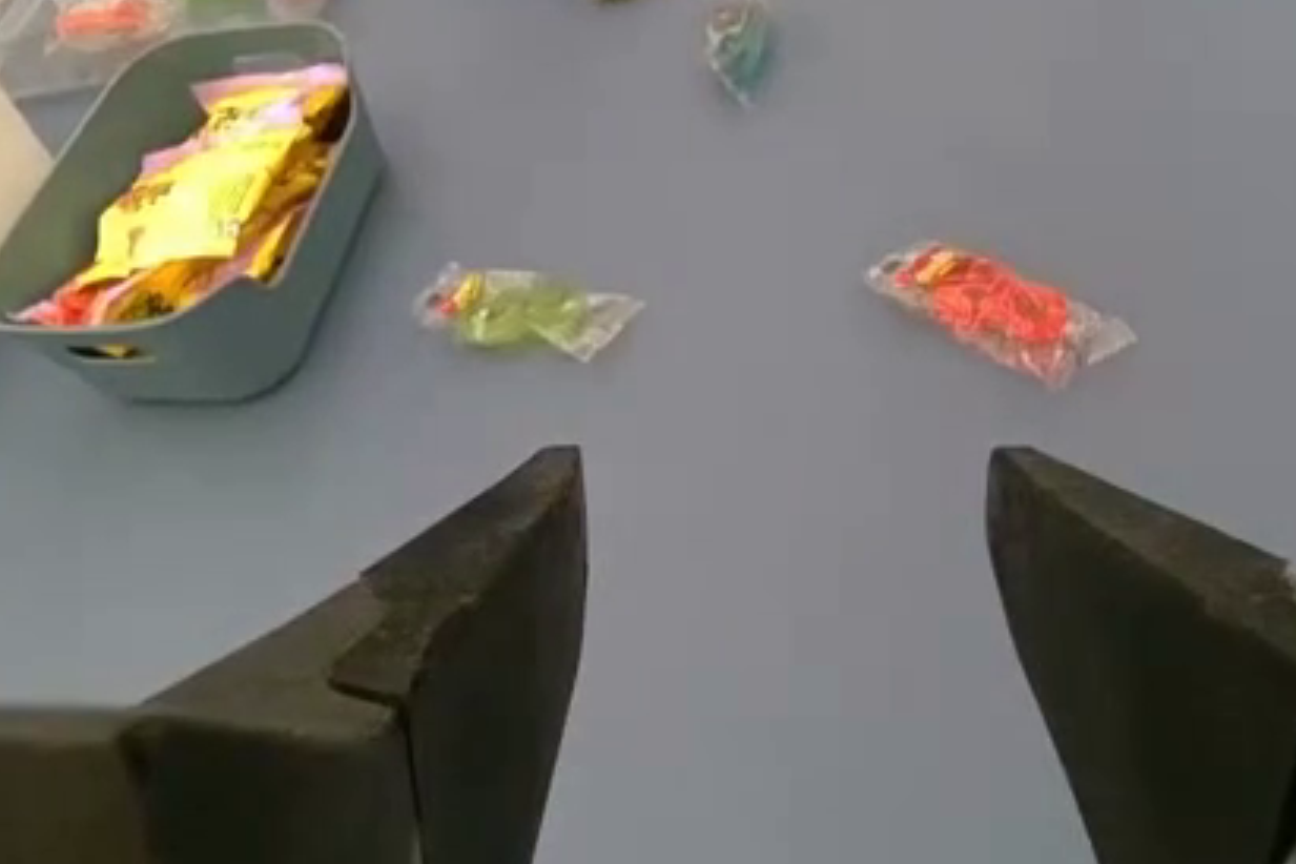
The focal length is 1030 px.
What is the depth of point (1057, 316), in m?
0.320
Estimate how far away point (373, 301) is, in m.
0.390
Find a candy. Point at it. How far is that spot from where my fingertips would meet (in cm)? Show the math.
Where the fingertips would meet: pixel (790, 515), depth ≈ 11.0 cm
Candy: pixel (1007, 313), depth ≈ 32.3 cm
Forward = object depth - fingertip depth = 32.3 - 11.0 = 21.3 cm
Right of the fingertips ≈ 8.9 cm
Down from the fingertips ≈ -2.6 cm
Straight-line distance = sqrt(forward^2 + right^2 + down^2) = sqrt(21.3^2 + 8.9^2 + (-2.6)^2) = 23.2 cm
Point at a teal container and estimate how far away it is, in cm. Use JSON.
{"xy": [216, 354], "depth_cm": 34.7}
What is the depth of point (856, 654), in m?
0.274
